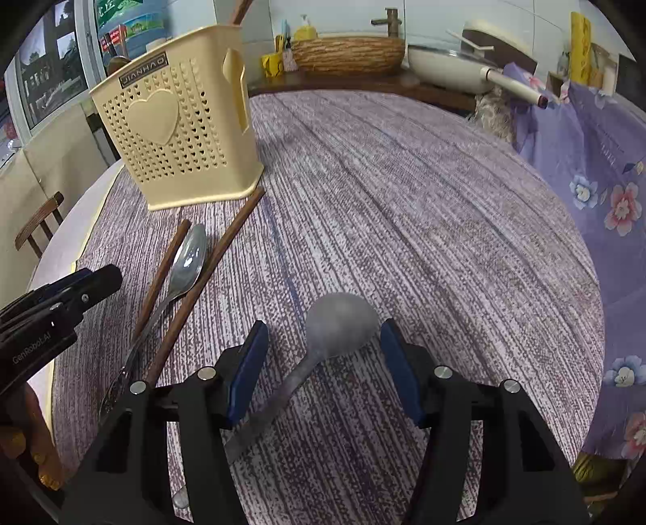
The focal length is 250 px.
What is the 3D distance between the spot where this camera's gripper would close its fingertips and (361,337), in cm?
2.2

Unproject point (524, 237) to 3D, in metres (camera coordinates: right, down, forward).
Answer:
(0.169, -0.020, 0.157)

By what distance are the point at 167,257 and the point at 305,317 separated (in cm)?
12.4

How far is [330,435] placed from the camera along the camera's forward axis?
0.09 metres

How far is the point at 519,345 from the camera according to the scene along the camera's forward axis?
0.11 metres

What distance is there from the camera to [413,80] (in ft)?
1.87

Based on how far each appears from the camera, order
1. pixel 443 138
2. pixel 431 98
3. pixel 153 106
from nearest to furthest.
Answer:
pixel 153 106 → pixel 443 138 → pixel 431 98

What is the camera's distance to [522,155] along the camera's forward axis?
44.6cm

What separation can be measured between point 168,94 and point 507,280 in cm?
27.6

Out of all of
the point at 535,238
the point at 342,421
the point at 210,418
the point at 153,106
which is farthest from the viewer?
the point at 535,238

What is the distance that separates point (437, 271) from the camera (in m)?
0.14

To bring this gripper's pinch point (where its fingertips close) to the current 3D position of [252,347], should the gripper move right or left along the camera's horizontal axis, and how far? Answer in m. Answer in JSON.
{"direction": "left", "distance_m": 0.030}

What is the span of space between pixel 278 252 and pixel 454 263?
0.12 m

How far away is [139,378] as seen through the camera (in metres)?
0.11

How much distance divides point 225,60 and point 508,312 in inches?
10.06

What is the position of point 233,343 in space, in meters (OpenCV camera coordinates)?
(-0.049, 0.045, 0.125)

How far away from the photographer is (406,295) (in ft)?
0.45

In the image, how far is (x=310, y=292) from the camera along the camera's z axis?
0.14 metres

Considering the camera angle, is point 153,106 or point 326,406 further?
point 153,106

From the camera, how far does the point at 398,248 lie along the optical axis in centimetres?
15.9

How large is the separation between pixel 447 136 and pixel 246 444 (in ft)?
1.26

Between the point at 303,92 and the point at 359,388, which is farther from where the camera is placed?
the point at 303,92

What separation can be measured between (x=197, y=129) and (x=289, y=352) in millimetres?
173

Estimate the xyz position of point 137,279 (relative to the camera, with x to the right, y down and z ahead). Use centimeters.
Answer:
(-15.1, 1.5, 15.9)

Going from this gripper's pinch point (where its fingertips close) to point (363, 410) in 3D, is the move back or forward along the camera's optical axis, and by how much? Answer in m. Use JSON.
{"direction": "back", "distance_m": 0.031}

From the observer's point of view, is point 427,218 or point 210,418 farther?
point 427,218

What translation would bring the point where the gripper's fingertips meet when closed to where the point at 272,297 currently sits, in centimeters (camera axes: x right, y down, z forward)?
(-3.1, -1.5, 1.4)
